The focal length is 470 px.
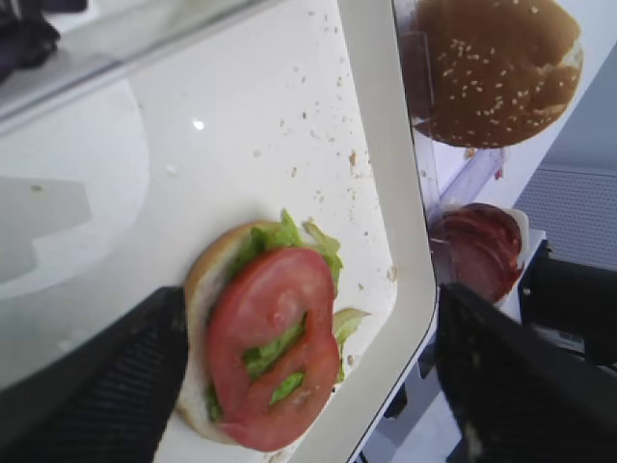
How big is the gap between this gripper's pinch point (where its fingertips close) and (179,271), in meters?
0.076

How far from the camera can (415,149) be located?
257 mm

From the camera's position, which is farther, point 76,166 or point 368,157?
point 368,157

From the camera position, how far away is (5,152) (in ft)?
0.421

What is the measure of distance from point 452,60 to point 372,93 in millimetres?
41

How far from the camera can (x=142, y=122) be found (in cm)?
15.7

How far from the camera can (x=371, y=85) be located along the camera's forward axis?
241 mm

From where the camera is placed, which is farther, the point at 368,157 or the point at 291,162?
the point at 368,157

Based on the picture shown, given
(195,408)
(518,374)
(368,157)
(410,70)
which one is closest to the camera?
(518,374)

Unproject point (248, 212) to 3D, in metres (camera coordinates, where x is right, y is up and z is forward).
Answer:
(-0.026, -0.002, 0.200)

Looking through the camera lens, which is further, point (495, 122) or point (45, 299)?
point (495, 122)

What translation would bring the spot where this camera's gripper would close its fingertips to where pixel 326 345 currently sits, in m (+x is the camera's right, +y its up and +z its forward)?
(0.006, -0.033, 0.090)

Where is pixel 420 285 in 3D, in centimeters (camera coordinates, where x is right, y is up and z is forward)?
(7.3, -5.0, 31.0)

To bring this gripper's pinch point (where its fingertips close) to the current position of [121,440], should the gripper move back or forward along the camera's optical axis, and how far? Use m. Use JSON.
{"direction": "back", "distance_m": 0.038}

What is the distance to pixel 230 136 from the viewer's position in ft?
0.612

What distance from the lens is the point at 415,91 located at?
24.6 centimetres

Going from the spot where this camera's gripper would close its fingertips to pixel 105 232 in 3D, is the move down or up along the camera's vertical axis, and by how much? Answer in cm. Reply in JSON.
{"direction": "up", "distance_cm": 2.0}

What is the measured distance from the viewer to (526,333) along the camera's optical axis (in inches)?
3.58

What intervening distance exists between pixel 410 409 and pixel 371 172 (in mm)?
347

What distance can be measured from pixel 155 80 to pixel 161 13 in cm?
2.1

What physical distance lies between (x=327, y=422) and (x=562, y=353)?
8.28 inches

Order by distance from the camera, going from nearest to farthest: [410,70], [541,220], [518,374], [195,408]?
[518,374]
[195,408]
[410,70]
[541,220]

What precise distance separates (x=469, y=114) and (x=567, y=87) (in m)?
0.044

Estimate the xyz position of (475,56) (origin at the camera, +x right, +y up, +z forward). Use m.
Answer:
(0.078, 0.072, 0.223)

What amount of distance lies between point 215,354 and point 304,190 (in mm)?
89

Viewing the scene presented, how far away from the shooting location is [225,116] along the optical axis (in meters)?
0.183

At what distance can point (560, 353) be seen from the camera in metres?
0.084
